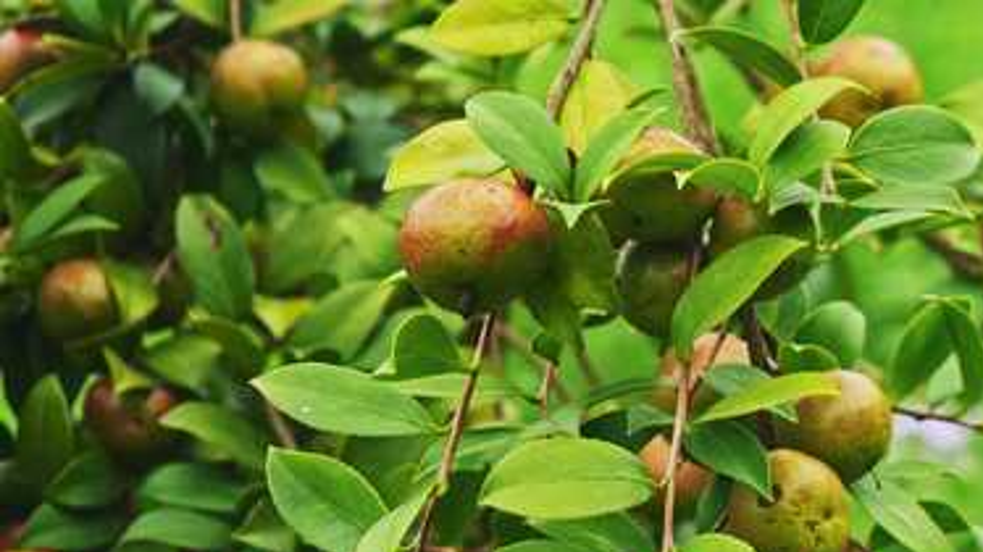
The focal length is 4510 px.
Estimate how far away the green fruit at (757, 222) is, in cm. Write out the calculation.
Endpoints: (709, 252), (813, 253)
Actual size ≈ 2.7 cm
Apparent size = √((813 − 709)² + (253 − 252)²) = 104 px
Depth = focal length × actual size / apparent size = 4510 × 2.7 / 104 = 117.1 cm
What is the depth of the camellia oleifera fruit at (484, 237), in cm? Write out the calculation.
Endpoints: (397, 245), (552, 245)
Actual size ≈ 3.9 cm
Apparent size = 552 − 397 = 155 px
Depth = focal length × actual size / apparent size = 4510 × 3.9 / 155 = 113.5 cm
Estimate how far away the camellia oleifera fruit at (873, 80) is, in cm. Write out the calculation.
Endpoints: (820, 111), (920, 72)
Actual size ≈ 3.2 cm
Apparent size = √((920 − 820)² + (111 − 72)²) = 107 px
Depth = focal length × actual size / apparent size = 4510 × 3.2 / 107 = 134.9 cm
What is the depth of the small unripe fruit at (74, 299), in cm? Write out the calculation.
Endpoints: (79, 258), (79, 340)
Actual size ≈ 2.4 cm
Apparent size = 340 − 258 = 82 px
Depth = focal length × actual size / apparent size = 4510 × 2.4 / 82 = 132.0 cm
